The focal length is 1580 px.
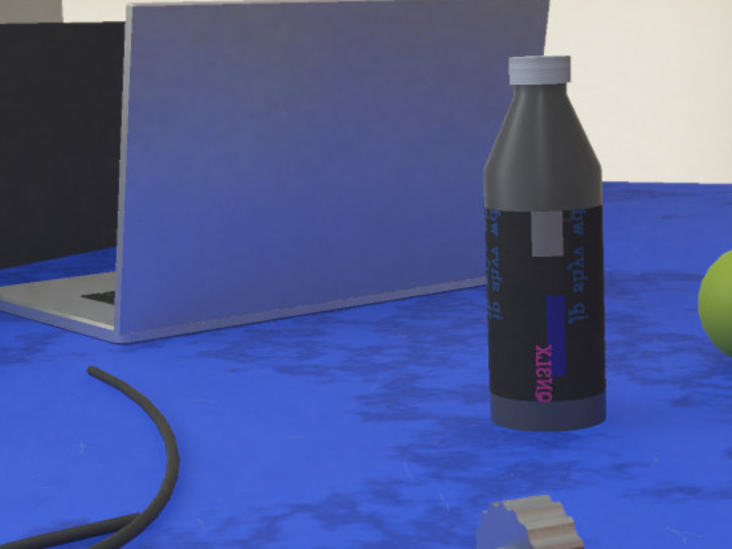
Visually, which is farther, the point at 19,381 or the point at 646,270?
the point at 646,270

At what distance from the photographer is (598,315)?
2.523ft

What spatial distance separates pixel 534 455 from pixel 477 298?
1.419 ft

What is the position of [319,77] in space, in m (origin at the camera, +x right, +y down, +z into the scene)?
(-0.031, -0.132, 1.050)

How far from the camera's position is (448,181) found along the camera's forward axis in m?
1.147

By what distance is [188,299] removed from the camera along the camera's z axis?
104.0cm

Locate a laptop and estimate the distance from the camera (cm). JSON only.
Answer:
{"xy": [295, 160], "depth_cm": 105.9}

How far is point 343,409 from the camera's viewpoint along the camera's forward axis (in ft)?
2.711

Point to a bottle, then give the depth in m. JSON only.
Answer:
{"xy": [544, 258], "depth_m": 0.752}

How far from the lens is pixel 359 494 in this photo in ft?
2.211

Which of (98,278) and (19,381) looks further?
(98,278)

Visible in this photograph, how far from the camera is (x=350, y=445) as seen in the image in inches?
29.69

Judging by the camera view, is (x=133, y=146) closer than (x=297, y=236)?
Yes

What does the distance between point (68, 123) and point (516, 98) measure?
0.775 metres

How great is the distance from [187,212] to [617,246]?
50.2cm

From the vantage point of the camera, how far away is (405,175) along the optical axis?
112.1 cm

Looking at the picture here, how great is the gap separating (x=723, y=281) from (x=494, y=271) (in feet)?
0.562

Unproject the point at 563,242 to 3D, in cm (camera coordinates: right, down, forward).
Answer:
(9.4, -1.5, 75.1)

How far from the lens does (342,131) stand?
1075mm
